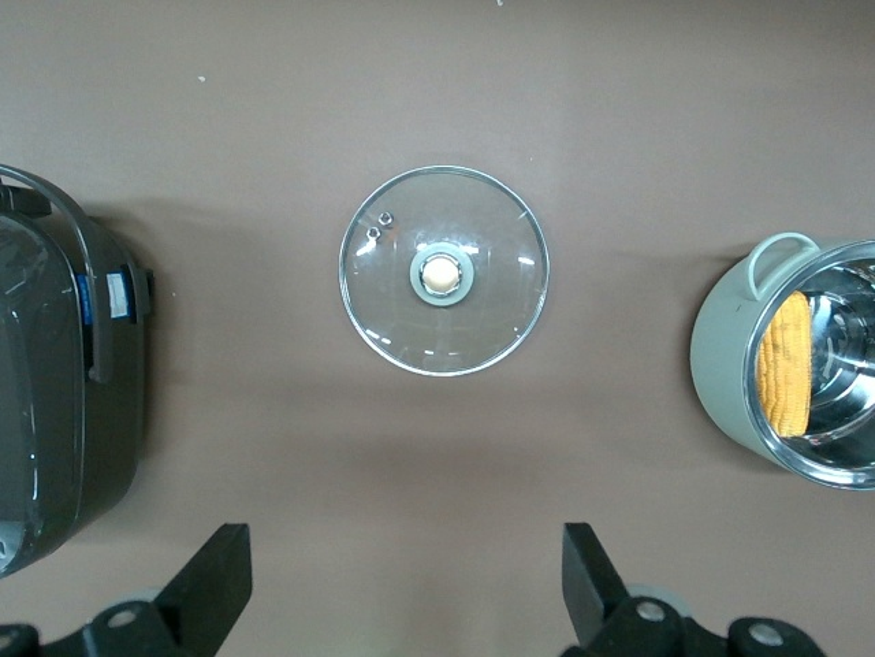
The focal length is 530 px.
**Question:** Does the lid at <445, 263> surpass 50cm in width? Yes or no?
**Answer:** no

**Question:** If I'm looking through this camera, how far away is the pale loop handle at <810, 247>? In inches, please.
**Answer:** about 19.4in

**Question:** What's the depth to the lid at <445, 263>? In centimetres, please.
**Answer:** about 57.3cm

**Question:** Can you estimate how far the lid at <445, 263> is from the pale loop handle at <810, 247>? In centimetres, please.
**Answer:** about 35.1cm

